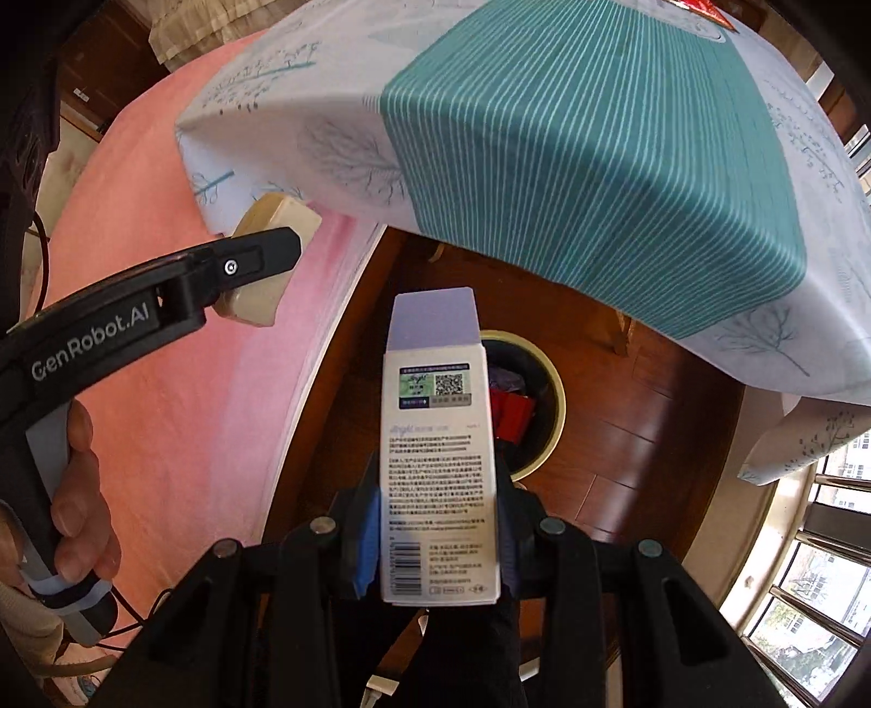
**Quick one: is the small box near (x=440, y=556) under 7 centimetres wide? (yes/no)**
Yes.

